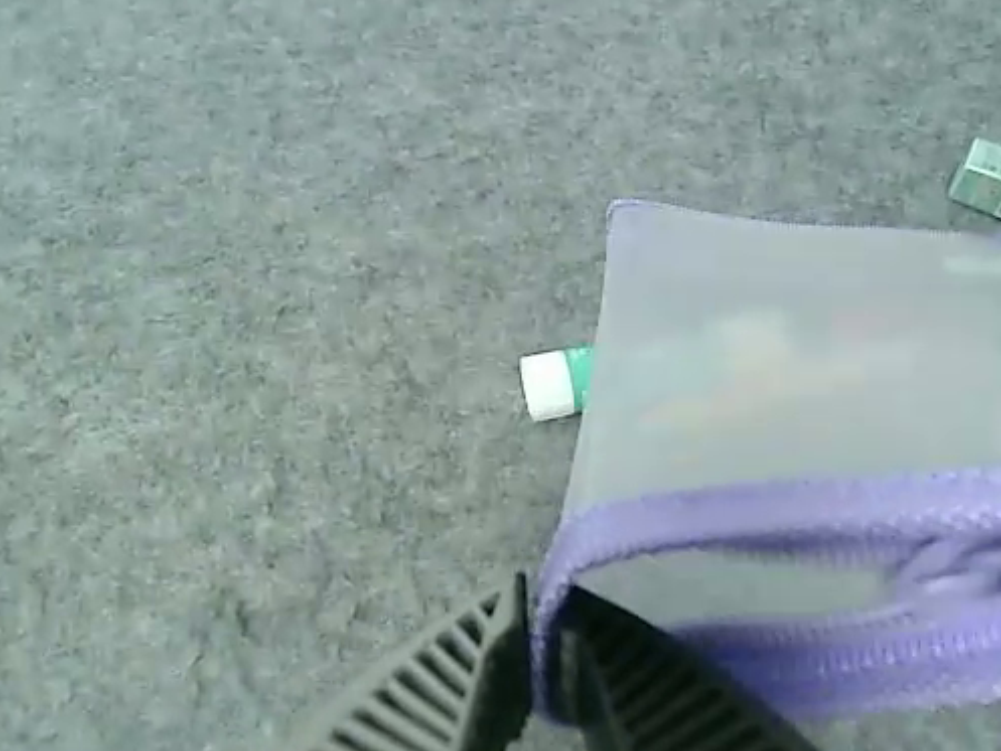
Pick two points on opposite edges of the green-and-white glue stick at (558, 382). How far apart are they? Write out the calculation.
True size ≈ 2.0 cm
Endpoints: (553, 350), (565, 415)
Apparent size = sqrt((565 - 553)^2 + (415 - 350)^2) = 66 px
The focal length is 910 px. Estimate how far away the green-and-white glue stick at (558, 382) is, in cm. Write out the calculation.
Depth = focal length * true size / apparent size = 910 * 2.0 / 66 = 27.6 cm
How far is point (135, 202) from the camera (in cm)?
31.1
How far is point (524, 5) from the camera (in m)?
0.363
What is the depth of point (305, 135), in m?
0.327
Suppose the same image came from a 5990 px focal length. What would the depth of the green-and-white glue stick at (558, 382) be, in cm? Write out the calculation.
Depth = focal length * true size / apparent size = 5990 * 2.0 / 66 = 181.5 cm
